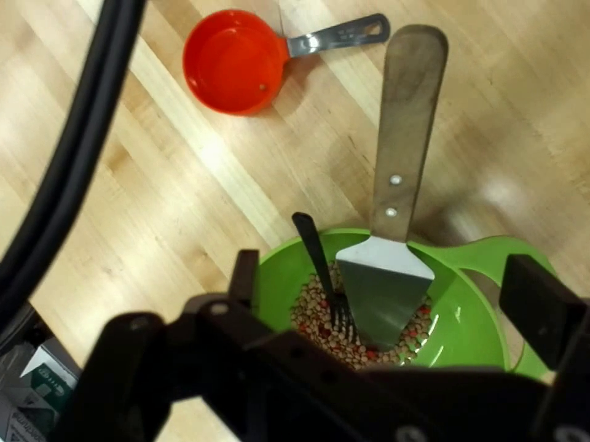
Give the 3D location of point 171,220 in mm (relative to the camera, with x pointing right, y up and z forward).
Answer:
(-112, 0, 410)

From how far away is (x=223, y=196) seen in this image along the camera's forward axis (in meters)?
0.391

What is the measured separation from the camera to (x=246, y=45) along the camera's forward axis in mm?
356

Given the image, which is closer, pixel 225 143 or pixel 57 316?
pixel 225 143

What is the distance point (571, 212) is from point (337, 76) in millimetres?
197

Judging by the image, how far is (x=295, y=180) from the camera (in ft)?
1.213

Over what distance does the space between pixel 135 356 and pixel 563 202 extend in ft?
1.046

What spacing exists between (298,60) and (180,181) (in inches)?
5.73

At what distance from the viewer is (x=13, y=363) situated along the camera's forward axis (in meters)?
1.617

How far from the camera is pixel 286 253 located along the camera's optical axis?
31.7 cm

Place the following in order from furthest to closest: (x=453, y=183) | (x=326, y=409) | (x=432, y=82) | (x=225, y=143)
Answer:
(x=225, y=143), (x=453, y=183), (x=432, y=82), (x=326, y=409)

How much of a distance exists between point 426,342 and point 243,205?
18.6cm

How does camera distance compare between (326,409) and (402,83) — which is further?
(402,83)

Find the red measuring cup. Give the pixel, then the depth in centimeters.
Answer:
(236, 61), 36.0 centimeters

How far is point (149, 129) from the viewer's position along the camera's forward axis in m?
0.398

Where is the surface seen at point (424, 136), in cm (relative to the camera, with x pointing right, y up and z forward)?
(6.3, 4.1, 21.7)

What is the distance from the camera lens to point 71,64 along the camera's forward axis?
0.407 meters

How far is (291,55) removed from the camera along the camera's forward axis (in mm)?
324
